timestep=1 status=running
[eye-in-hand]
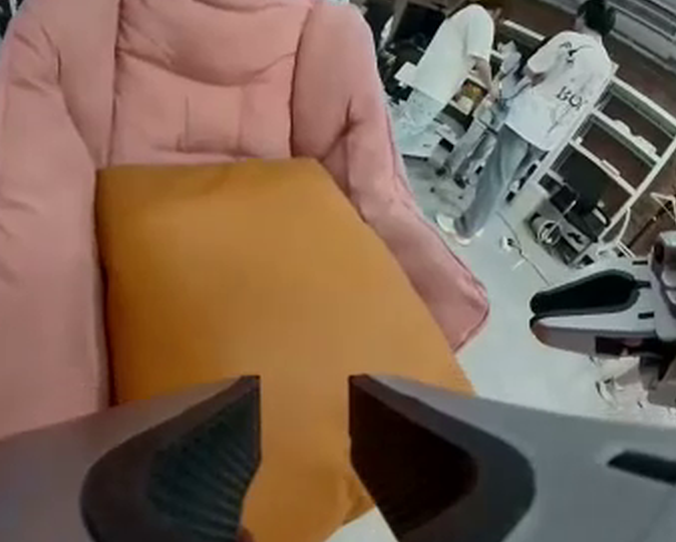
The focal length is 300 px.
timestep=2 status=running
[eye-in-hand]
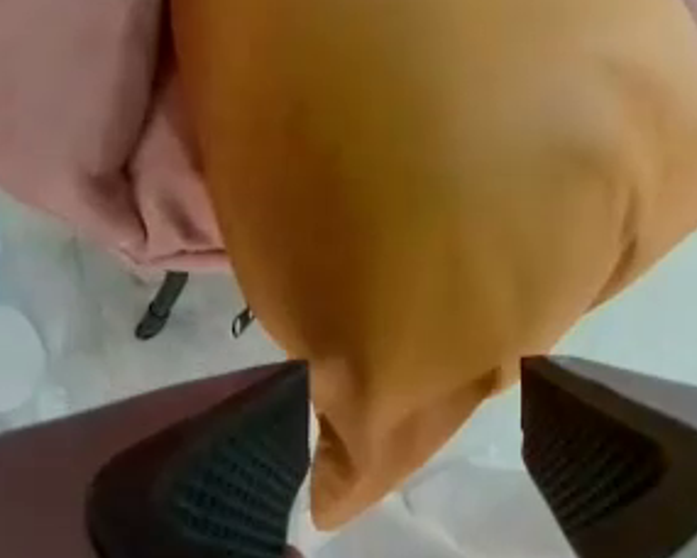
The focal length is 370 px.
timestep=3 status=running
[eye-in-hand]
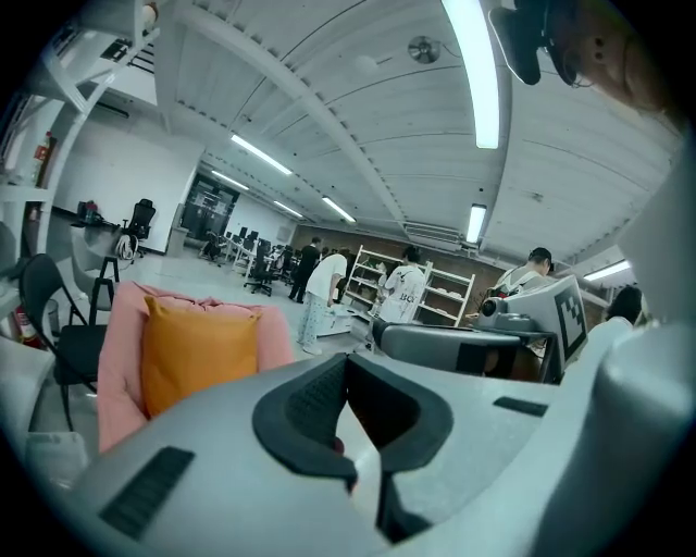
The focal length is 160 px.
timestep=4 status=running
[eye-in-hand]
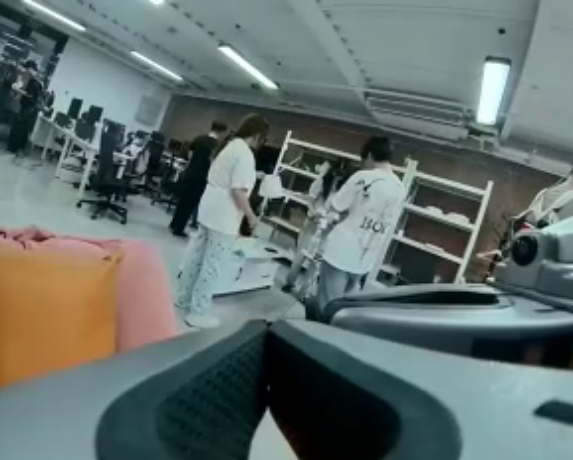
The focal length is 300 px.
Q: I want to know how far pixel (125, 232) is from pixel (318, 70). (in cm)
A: roughly 347.5 centimeters
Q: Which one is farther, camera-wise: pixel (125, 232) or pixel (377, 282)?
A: pixel (377, 282)
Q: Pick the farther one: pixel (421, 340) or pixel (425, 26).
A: pixel (425, 26)
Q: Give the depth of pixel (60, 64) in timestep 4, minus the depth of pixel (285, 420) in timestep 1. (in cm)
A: 363.8 centimeters
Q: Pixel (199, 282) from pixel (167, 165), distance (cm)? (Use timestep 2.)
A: roughly 41.2 centimeters
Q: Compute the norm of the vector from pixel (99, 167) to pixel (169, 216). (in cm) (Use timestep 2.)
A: roughly 4.1 centimeters
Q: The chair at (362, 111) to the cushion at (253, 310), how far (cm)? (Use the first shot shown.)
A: roughly 44.9 centimeters
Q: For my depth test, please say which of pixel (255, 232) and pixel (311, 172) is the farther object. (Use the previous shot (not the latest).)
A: pixel (255, 232)
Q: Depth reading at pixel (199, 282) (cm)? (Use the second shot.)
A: roughly 55.2 centimeters
